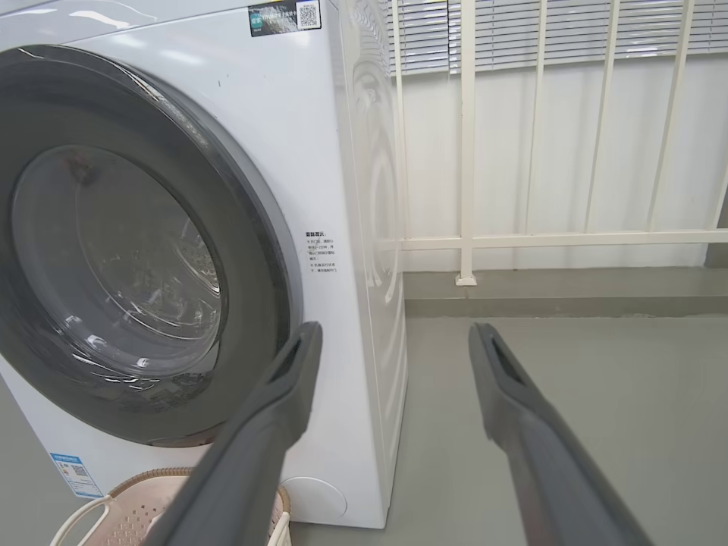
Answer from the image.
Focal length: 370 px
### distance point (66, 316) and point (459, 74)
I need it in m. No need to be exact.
My estimate is 1.21 metres.

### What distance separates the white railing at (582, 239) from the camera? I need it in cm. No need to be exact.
It's roughly 122 centimetres from the lens.

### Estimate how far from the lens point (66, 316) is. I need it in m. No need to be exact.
0.54 metres.

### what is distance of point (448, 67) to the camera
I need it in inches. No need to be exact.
It's 48 inches away.

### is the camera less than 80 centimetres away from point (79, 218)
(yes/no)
yes

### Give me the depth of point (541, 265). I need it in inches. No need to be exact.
About 55 inches.

